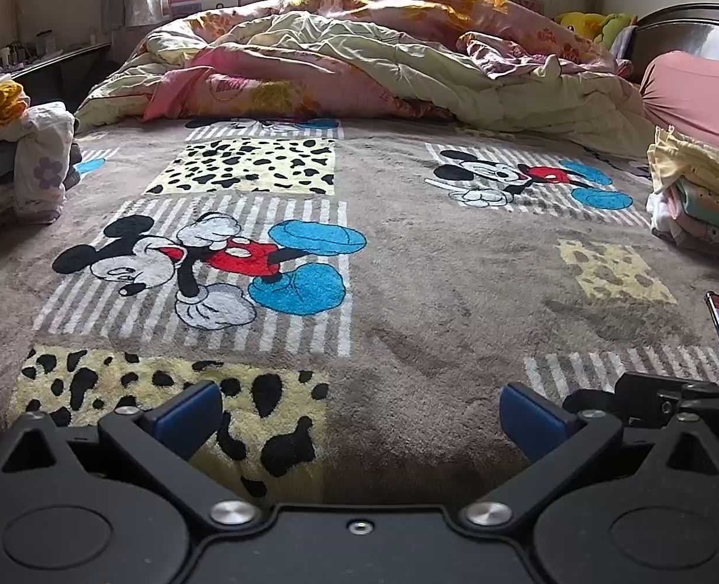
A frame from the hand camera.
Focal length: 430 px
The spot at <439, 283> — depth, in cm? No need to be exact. Close to 45 cm.
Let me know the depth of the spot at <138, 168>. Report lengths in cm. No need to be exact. 70 cm from the camera.
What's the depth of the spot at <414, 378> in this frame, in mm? About 352 mm.
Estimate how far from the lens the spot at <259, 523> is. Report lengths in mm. 58 mm, roughly.
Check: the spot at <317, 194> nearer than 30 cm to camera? no
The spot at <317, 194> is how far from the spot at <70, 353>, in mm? ~396 mm
